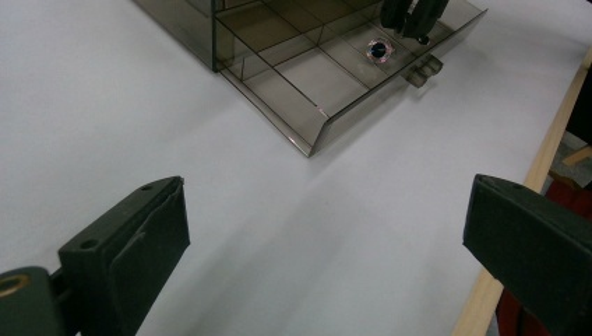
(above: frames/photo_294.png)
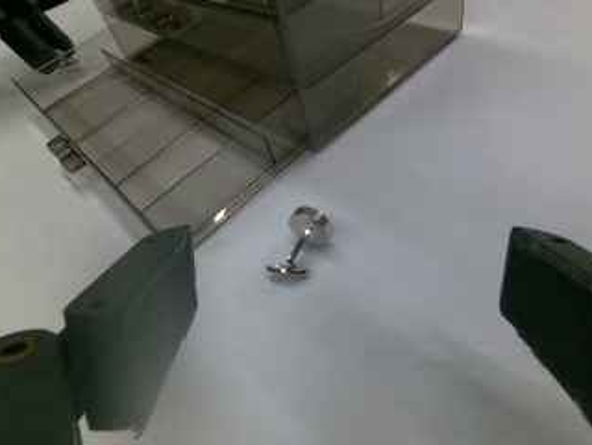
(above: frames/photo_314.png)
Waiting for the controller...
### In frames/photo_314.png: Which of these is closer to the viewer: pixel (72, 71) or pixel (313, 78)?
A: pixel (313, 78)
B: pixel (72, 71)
A

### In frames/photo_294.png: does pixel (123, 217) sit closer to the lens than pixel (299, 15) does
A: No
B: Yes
B

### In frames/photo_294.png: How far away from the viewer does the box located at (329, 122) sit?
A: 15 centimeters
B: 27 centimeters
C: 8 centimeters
A

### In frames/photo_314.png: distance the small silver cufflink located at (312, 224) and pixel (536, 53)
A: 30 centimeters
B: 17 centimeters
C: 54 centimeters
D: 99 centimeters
B

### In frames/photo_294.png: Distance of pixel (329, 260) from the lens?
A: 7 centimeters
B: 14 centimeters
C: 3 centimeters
B

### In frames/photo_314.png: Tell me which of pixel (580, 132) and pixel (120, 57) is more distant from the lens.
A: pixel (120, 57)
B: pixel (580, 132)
A

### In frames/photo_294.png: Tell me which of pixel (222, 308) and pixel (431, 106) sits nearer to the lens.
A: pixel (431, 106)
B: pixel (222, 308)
B

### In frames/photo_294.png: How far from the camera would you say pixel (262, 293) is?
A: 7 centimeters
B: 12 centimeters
B

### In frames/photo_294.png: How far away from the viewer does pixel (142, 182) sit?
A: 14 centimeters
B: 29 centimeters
A

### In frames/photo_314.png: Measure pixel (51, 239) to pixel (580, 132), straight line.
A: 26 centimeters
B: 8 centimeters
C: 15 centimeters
A

